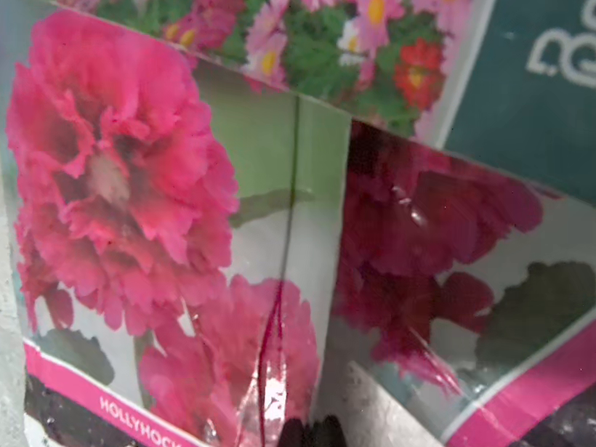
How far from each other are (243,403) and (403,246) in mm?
50

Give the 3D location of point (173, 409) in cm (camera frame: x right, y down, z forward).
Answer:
(-3.1, 4.2, 12.7)

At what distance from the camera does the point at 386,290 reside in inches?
4.25

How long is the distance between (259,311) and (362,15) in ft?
0.20

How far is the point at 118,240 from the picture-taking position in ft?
0.39

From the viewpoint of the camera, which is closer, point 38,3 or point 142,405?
point 38,3

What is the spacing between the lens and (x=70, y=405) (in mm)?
145

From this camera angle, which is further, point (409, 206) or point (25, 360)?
point (25, 360)

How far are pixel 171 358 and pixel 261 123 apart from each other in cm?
6.0

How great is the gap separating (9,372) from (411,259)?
0.14 meters

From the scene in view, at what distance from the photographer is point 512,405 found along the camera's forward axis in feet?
0.35

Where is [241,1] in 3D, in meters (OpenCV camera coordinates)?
(-0.010, -0.037, 0.083)

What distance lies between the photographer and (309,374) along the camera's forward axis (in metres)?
0.11

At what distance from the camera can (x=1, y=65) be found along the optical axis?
12.4 cm

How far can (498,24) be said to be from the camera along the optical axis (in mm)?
69

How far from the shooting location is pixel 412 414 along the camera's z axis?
11.5 cm

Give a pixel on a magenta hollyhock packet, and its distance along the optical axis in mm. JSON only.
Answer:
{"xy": [134, 217], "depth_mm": 114}
